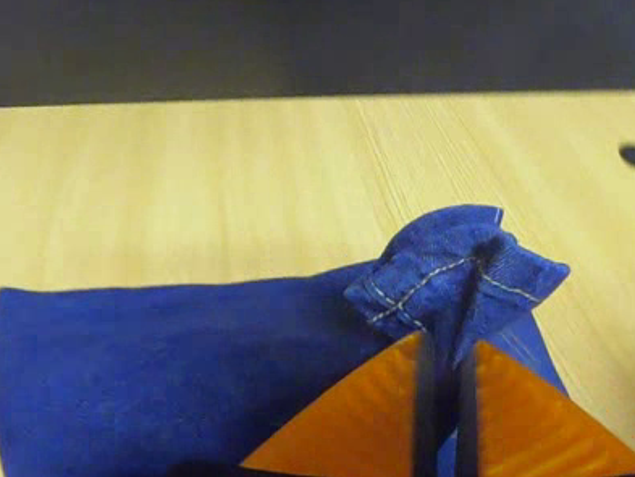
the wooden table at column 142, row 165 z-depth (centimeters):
47
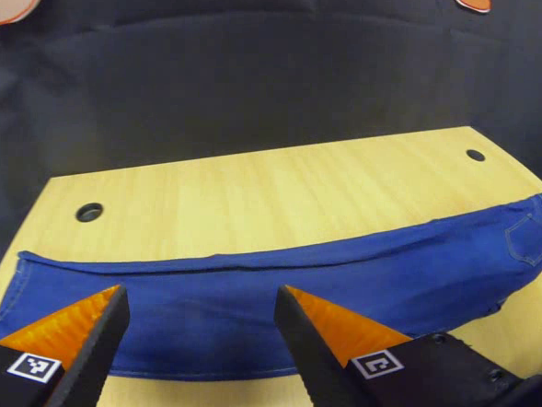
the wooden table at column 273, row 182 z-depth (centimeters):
49
